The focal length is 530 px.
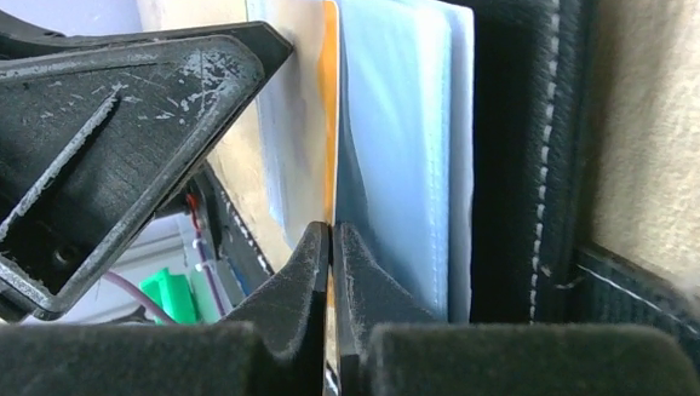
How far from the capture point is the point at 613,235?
3.07 inches

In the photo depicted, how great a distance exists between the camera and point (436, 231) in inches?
4.08

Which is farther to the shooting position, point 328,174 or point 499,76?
point 328,174

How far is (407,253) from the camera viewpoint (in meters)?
0.12

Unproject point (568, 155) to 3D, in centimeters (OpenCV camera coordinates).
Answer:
(3.0, -0.6, 7.4)

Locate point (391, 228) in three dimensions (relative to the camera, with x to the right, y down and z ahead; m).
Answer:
(0.010, 0.007, 0.123)

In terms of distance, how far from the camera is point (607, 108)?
7.3cm

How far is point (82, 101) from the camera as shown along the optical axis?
12.5 cm

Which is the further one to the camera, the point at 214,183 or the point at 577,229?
the point at 214,183

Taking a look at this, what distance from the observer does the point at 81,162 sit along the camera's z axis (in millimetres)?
132

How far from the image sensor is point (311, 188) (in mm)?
167

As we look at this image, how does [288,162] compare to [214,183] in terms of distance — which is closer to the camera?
[288,162]

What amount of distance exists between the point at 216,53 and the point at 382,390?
0.339 feet

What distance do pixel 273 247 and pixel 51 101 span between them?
0.18 meters

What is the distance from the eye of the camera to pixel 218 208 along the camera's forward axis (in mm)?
415

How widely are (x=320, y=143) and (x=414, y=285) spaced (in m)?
0.05

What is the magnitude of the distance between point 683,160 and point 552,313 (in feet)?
0.10

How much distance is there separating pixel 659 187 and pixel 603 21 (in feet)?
0.07

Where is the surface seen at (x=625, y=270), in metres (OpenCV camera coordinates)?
(0.039, 0.010, 0.076)

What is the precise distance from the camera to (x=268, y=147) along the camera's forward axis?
20.2cm

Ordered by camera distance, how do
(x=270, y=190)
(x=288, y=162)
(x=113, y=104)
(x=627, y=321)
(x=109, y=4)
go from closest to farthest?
(x=627, y=321) → (x=113, y=104) → (x=288, y=162) → (x=270, y=190) → (x=109, y=4)

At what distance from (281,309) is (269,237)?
0.21 metres

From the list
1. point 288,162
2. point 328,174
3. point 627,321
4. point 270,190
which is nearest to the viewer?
point 627,321
